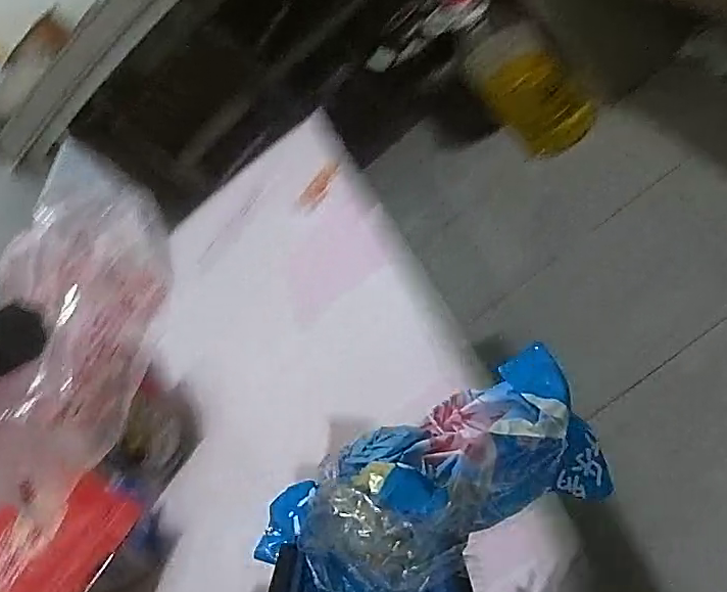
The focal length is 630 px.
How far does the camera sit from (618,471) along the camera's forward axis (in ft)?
2.239

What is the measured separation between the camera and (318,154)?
0.534 metres

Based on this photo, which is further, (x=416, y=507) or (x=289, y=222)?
(x=289, y=222)

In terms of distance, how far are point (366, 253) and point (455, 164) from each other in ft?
3.553

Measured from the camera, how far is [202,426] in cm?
37.8

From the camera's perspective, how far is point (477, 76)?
113.3 centimetres

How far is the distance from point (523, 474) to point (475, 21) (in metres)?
1.078

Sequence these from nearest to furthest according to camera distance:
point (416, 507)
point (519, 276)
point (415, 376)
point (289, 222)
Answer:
point (416, 507), point (415, 376), point (289, 222), point (519, 276)

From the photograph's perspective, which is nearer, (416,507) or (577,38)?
(416,507)

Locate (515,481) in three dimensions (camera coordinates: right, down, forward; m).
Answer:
(0.029, 0.035, 0.115)

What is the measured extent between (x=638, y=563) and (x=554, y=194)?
2.234 ft

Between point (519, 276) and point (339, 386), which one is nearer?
point (339, 386)

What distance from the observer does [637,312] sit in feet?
2.651

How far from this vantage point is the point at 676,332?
0.744m

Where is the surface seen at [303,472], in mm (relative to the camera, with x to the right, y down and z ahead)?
(-28, 81, 280)

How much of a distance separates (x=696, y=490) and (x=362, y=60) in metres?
1.312

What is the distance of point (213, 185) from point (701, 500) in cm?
159.5

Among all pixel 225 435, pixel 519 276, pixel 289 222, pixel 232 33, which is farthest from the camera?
pixel 232 33

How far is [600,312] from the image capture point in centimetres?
85.5

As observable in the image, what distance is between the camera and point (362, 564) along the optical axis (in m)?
0.099

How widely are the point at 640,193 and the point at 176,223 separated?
115.2 centimetres

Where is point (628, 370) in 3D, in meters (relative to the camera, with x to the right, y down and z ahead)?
(0.344, 0.087, 0.763)

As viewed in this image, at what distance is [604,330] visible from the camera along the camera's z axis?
83.0cm
